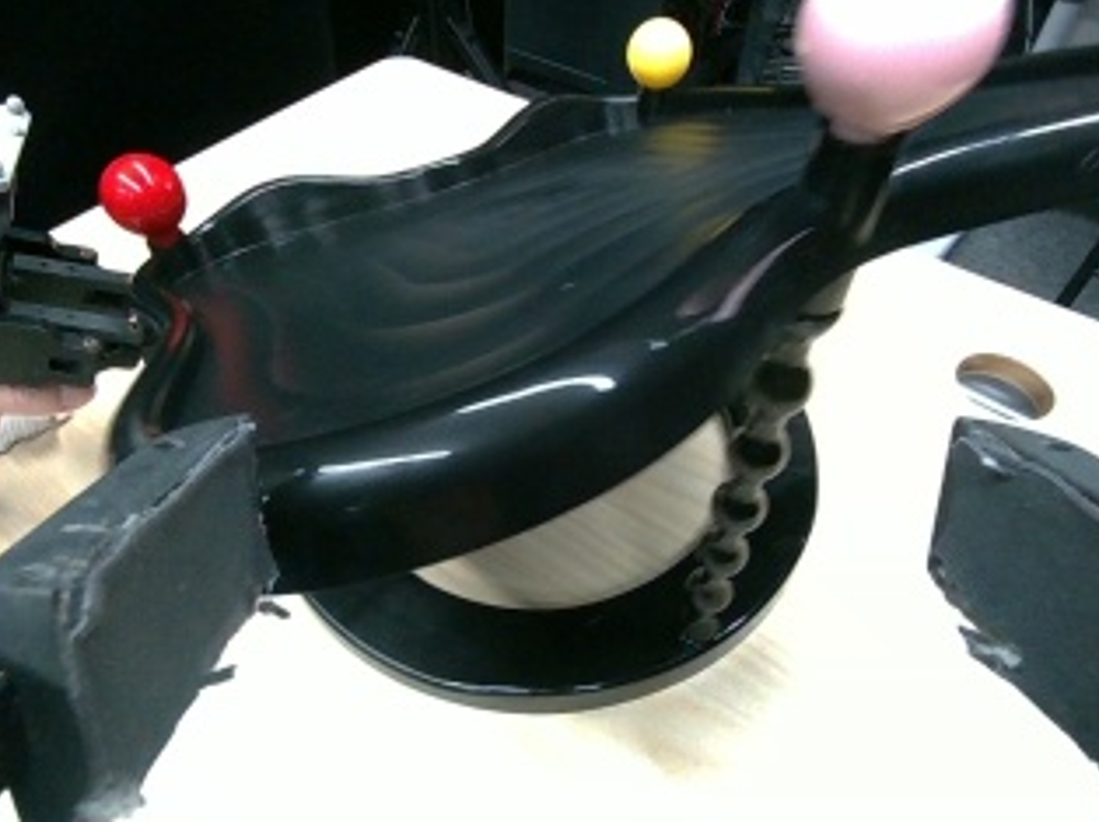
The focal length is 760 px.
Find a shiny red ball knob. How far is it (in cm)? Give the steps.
Position in the image: (141, 194)
Edges: (120, 225), (172, 173)
Apparent span = √((172 - 120)² + (225 - 173)²) = 74 px
Real span ≈ 2.9 cm
Depth = focal length · real span / apparent span = 760 · 2.9 / 74 = 29.8 cm
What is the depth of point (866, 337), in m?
0.434
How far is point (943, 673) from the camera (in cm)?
30.7
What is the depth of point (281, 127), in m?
0.594
